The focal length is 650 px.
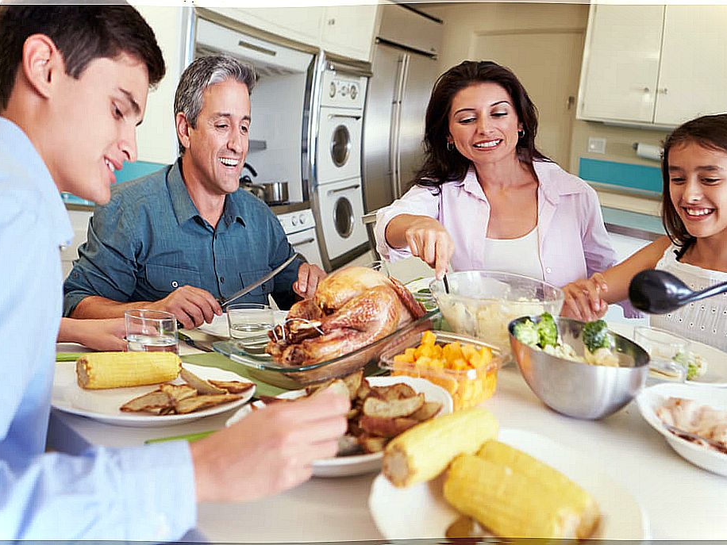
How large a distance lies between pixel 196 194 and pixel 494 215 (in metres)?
0.65

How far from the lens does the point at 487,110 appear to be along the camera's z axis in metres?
1.41

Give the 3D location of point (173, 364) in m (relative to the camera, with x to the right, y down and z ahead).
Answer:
(-0.20, 0.10, 0.69)

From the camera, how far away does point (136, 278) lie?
1.28 metres

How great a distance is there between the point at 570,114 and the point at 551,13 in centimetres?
31

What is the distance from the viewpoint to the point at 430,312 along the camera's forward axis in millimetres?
821

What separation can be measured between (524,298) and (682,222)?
53 cm

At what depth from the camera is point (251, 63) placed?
184 centimetres

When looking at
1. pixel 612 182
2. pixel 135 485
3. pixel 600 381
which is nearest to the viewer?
pixel 135 485

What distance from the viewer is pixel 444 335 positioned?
0.73 meters

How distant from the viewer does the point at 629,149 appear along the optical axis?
2266mm

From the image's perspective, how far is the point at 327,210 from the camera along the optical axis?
1987 mm

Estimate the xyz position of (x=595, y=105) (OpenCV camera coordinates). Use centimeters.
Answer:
(76, -54, 210)

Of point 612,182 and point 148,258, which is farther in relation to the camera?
point 612,182

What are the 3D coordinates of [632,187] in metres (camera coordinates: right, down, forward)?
(0.93, -0.30, 2.24)

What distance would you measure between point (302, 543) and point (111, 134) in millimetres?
389

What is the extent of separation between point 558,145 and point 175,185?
126 cm

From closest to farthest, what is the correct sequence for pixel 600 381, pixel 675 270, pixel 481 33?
pixel 600 381 → pixel 675 270 → pixel 481 33

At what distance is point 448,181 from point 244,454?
1.12 metres

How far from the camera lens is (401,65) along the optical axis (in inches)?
72.1

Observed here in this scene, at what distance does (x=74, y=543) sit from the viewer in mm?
424

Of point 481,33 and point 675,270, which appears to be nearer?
point 675,270

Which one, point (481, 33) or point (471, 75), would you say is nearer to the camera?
point (471, 75)
